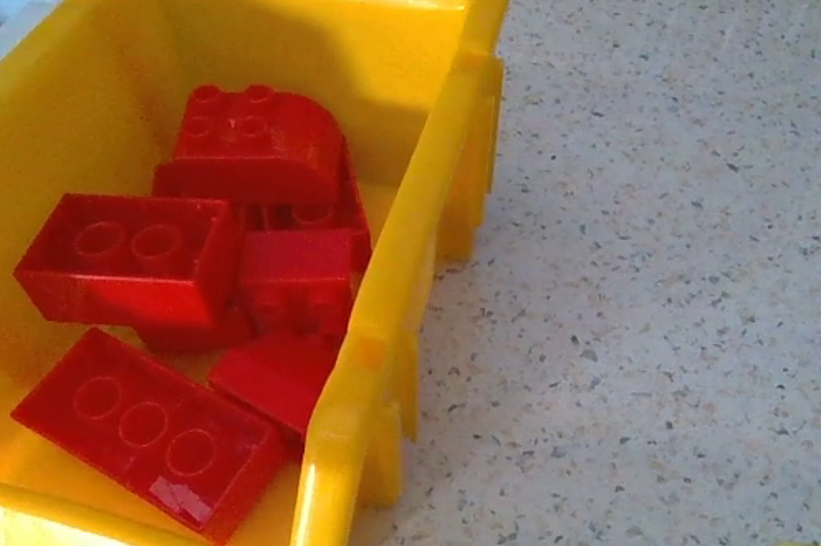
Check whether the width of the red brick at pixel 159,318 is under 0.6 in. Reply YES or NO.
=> NO
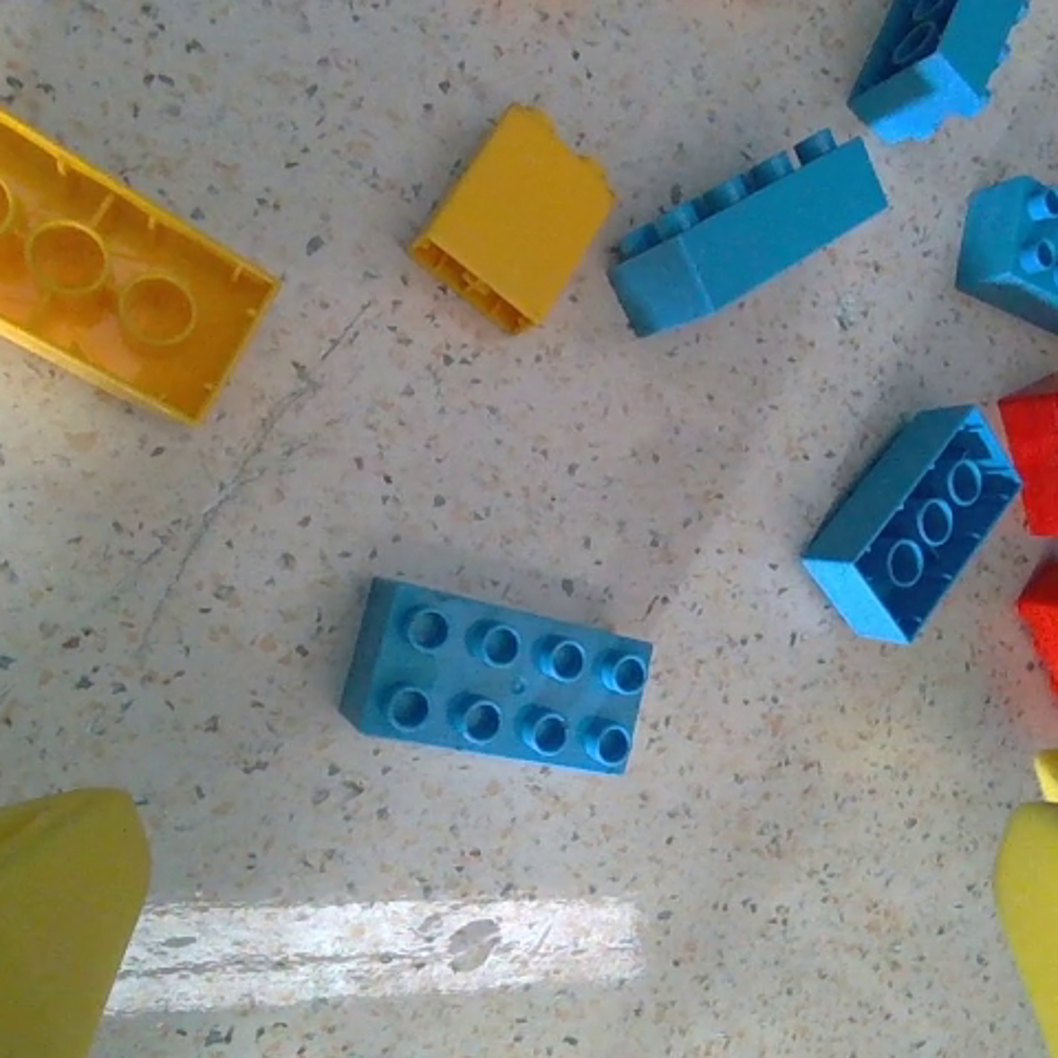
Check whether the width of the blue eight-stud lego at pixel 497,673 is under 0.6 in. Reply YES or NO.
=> NO
